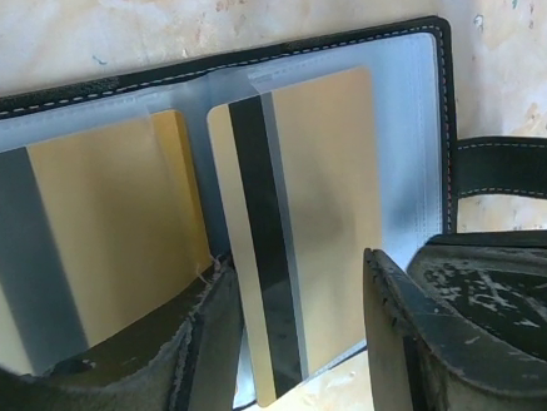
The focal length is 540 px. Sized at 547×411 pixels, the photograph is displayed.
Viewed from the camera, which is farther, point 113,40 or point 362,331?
point 362,331

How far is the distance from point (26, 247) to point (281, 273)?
6.2 centimetres

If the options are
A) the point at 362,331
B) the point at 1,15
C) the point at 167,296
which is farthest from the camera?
the point at 362,331

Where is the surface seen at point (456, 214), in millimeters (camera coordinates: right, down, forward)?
(64, 3, 188)

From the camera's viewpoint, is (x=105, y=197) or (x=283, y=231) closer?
(x=105, y=197)

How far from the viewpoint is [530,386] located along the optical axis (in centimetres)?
6.0

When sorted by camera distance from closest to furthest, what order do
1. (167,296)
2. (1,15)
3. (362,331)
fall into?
(1,15) → (167,296) → (362,331)

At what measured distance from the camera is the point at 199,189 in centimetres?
13.9

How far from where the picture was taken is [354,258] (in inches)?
6.37

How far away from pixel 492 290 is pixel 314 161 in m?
0.059

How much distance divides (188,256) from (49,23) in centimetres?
6.3

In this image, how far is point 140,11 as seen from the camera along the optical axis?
5.03 inches

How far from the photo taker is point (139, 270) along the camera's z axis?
0.131 metres

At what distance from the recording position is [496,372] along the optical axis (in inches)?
2.70

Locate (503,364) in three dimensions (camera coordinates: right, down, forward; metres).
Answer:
(0.031, 0.022, 0.072)

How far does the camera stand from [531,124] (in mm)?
198

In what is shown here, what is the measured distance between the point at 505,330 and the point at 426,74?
0.255ft

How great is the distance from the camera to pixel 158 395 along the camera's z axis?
6.3 cm

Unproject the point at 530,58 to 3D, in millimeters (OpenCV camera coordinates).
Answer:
(93, -53, 189)

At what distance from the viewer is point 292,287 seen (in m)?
0.150

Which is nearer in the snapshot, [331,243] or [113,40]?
[113,40]

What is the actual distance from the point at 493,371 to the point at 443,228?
120 mm
